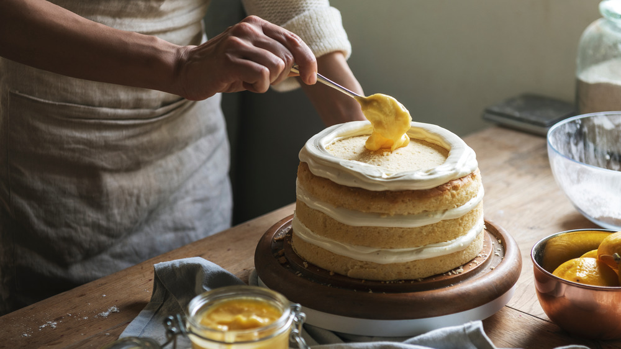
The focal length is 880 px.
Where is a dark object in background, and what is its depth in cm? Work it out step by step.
Pixel: (529, 113)
Edge pixels: (483, 114), (575, 112)
Apparent size = √((575 − 483)² + (114 − 112)²) = 92 px
True size ≈ 15.5 cm
Distance = focal length × true size / apparent size = 880 × 15.5 / 92 = 148.3 cm
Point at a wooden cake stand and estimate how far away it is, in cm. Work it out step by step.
Pixel: (394, 295)
Edge pixels: (258, 281), (513, 290)
Apparent size = √((513 − 258)² + (290 − 281)²) = 255 px
True size ≈ 25.4 cm
Distance = focal length × true size / apparent size = 880 × 25.4 / 255 = 87.7 cm
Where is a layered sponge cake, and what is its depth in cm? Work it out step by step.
Pixel: (388, 203)
Edge pixels: (297, 201), (481, 207)
Apparent size = √((481 − 297)² + (207 − 201)²) = 184 px
True size ≈ 18.7 cm
Distance = focal length × true size / apparent size = 880 × 18.7 / 184 = 89.4 cm
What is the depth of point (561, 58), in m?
1.51
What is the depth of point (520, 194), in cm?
121.7
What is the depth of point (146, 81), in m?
0.97
